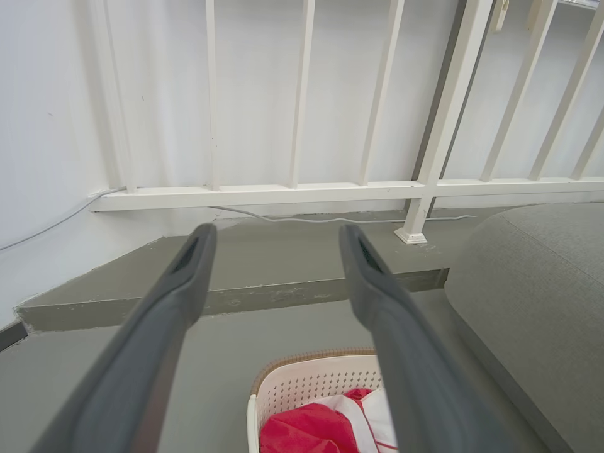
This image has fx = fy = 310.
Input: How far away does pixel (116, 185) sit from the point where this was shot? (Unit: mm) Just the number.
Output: 681
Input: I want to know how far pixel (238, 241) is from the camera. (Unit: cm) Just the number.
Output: 90.1
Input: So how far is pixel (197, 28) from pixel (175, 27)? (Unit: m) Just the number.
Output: 0.070
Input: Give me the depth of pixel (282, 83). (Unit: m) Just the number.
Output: 0.887
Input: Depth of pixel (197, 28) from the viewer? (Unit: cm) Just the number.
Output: 72.8
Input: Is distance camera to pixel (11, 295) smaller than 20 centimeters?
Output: No
